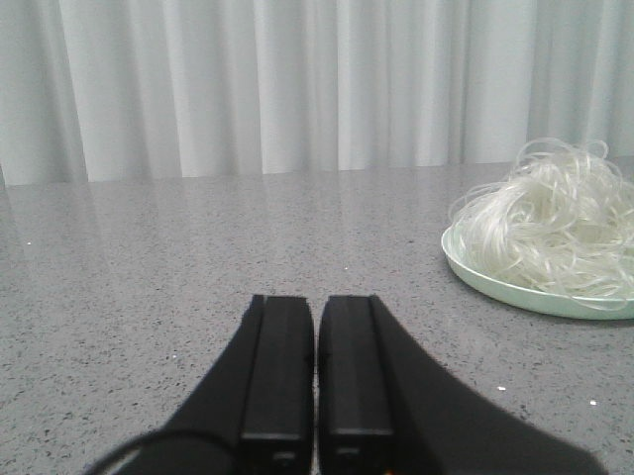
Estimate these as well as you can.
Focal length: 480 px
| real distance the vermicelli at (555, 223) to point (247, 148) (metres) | 0.56 |
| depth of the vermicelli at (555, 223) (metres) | 0.35 |
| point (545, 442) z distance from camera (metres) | 0.06 |
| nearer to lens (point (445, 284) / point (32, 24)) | point (445, 284) |
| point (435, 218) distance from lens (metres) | 0.54 |
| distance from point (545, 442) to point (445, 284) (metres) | 0.33 |
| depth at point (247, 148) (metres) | 0.81 |
